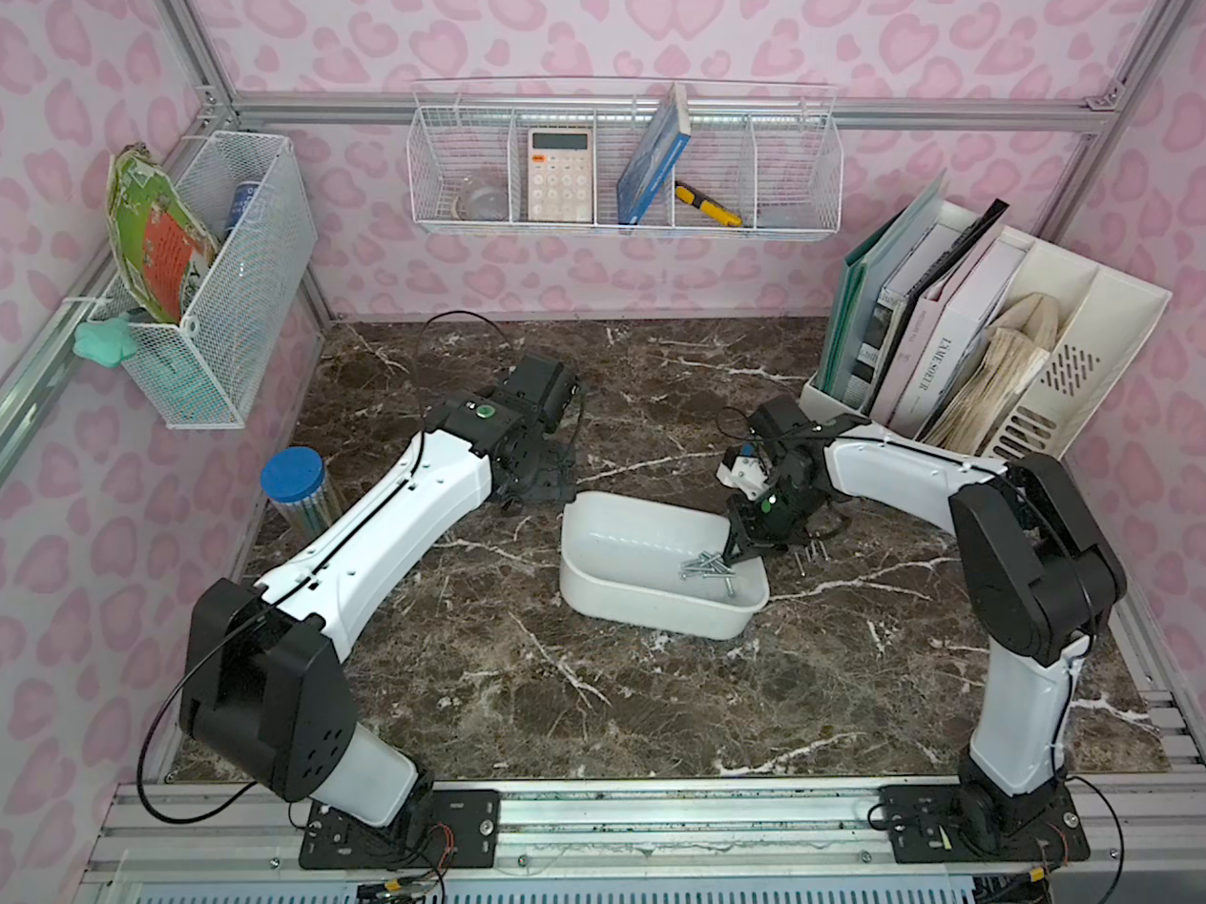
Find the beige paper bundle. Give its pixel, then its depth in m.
(1029, 331), 0.993 m
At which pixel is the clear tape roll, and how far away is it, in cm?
(475, 198), 95.4 cm
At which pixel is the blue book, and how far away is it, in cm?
(662, 147), 89.0 cm
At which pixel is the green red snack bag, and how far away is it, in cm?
(164, 245), 77.8 cm
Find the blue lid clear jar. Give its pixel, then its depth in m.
(292, 477), 0.797 m
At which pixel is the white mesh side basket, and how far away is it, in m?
(201, 371), 0.747 m
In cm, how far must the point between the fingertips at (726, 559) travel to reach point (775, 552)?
8.5
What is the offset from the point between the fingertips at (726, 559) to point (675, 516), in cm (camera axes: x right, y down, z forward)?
-6.7, -5.7, -0.8
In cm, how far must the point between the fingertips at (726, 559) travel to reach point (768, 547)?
9.1
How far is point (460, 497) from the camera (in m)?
0.547
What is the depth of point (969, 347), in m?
0.890
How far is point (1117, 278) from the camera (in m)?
0.899
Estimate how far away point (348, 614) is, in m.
0.457
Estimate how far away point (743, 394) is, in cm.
112.8
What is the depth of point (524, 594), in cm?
92.1
